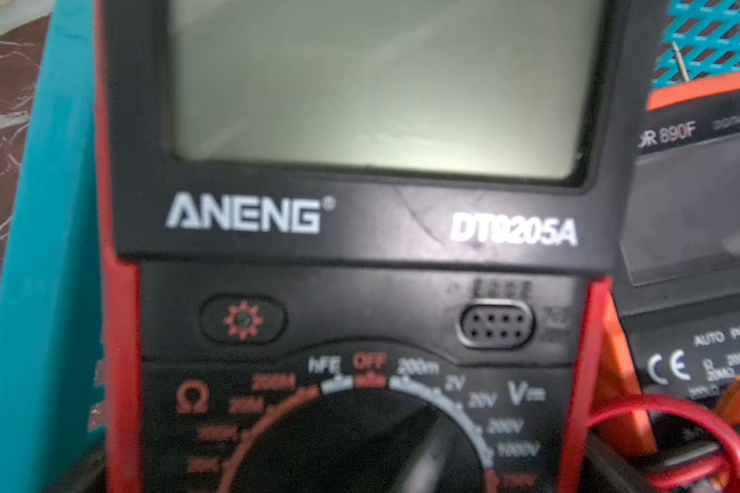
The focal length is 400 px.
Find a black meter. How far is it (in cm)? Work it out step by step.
Position in the image: (377, 39)
Edge pixels: (100, 205), (622, 205)
Size in pixels = 622 - 100 = 522 px
True size: about 7.9 cm
Distance from the camera = focal length * true size / size in pixels = 400 * 7.9 / 522 = 6.1 cm
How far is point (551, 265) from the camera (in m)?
0.063
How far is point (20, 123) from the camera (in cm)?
20.5
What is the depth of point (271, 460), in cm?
6.4
